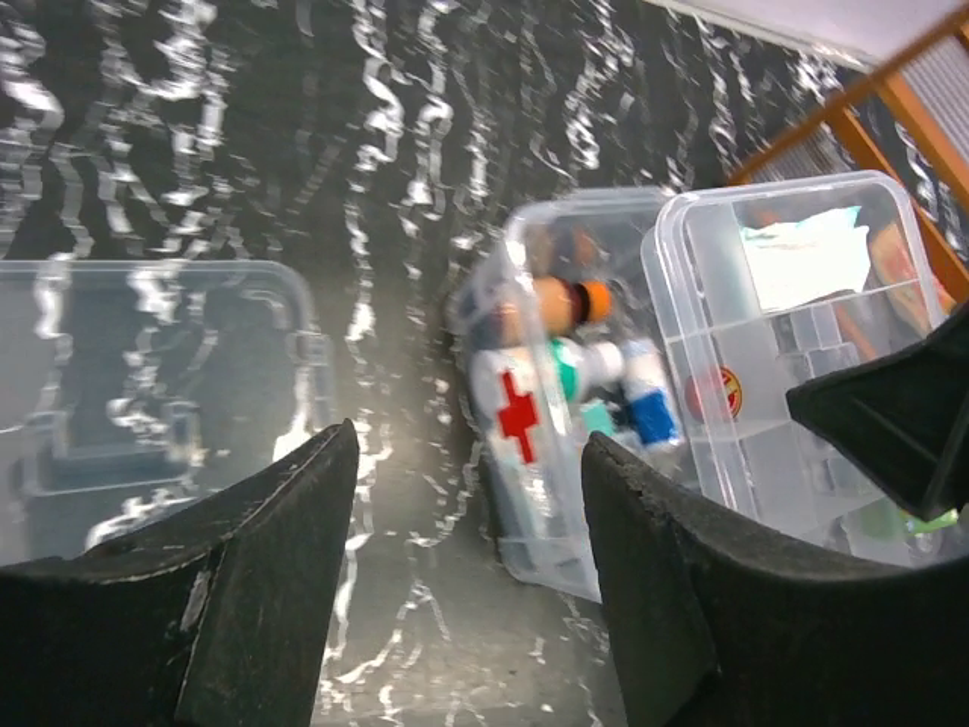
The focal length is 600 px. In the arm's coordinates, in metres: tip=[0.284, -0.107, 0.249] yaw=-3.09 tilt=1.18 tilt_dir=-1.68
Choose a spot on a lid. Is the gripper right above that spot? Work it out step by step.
Lid: pixel (162, 379)
Spot straight below the gripper: (334, 497)
Gap right in the picture ≈ -0.104 m
Gap up in the picture ≈ 0.064 m
Picture right, in the arm's axes = (cos(yaw), sin(yaw)) = (cos(-3.09), sin(-3.09)) = (-0.999, -0.052)
Picture up, in the arm's axes = (-sin(yaw), cos(yaw)) = (0.052, -0.999)
Move = gap right · picture right + gap up · picture up = -0.104 · (-0.999, -0.052) + 0.064 · (0.052, -0.999) = (0.107, -0.059) m
New position = tip + move = (0.284, -0.107) + (0.107, -0.059) = (0.391, -0.166) m
Distance to move = √(0.107² + (-0.059)²) = 0.122 m
Lined up (within 0.02 m)? 0.122 ≥ 0.02, so no
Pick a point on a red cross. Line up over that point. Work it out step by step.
Red cross: pixel (520, 415)
Spot straight below the gripper: (334, 497)
Gap right in the picture ≈ 0.092 m
Gap up in the picture ≈ 0.045 m
Picture right, in the arm's axes = (cos(yaw), sin(yaw)) = (cos(-3.09), sin(-3.09)) = (-0.999, -0.052)
Picture up, in the arm's axes = (-sin(yaw), cos(yaw)) = (0.052, -0.999)
Move = gap right · picture right + gap up · picture up = 0.092 · (-0.999, -0.052) + 0.045 · (0.052, -0.999) = (-0.090, -0.050) m
New position = tip + move = (0.284, -0.107) + (-0.090, -0.050) = (0.194, -0.157) m
Distance to move = √((-0.090)² + (-0.050)²) = 0.103 m
Lined up to begin with (within 0.02 m)? 0.103 ≥ 0.02, so no
